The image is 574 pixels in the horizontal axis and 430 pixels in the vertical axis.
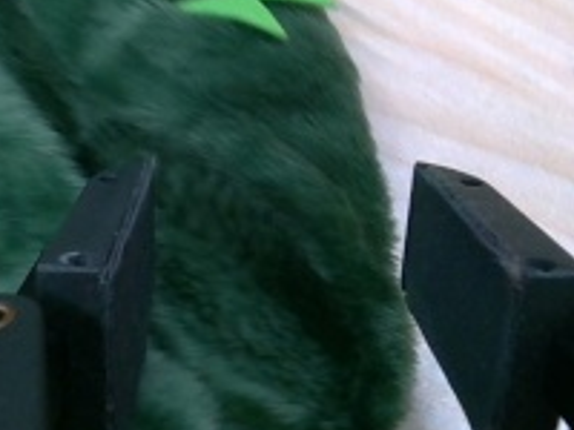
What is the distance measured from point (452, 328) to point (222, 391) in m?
0.034

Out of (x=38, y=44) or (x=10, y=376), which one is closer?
(x=10, y=376)

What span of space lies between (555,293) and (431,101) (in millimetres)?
93

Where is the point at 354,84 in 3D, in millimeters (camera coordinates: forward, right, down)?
(116, 12, -24)

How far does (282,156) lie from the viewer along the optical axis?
9.8 centimetres

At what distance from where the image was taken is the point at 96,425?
67 millimetres

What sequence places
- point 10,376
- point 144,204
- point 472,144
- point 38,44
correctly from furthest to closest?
point 472,144 → point 38,44 → point 144,204 → point 10,376

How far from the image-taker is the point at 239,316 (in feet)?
0.318

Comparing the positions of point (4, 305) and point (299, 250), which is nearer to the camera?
point (4, 305)

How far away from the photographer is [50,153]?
9.9 centimetres

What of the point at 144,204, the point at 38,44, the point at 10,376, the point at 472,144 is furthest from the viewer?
the point at 472,144

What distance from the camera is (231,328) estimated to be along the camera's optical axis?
0.097 m

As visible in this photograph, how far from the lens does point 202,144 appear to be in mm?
97

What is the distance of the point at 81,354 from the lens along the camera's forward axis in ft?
0.216

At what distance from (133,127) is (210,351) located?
37 mm

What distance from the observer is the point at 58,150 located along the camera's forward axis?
10.0 cm

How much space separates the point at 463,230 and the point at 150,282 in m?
0.043

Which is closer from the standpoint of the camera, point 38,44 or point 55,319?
point 55,319

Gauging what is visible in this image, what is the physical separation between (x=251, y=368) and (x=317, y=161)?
3.3 cm

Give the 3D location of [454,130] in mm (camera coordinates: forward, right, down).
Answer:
(153, 39, -20)

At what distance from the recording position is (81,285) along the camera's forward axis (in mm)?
65

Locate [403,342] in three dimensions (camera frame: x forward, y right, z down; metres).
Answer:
(0.096, 0.017, 0.019)
